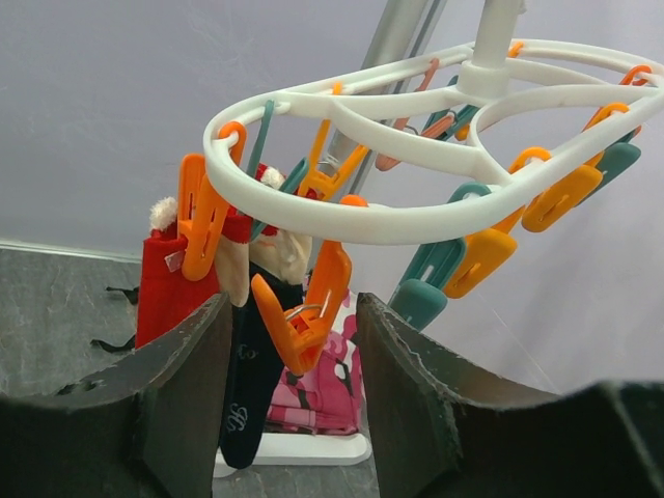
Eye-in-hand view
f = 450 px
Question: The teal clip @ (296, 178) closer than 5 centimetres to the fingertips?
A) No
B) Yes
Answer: A) No

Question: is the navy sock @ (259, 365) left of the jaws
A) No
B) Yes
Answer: B) Yes

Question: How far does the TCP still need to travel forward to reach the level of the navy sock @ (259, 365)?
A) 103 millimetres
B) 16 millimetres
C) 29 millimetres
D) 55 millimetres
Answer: D) 55 millimetres

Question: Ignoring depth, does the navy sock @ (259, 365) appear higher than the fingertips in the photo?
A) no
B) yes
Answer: A) no

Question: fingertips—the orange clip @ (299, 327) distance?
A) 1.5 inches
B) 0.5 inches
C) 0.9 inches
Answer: B) 0.5 inches

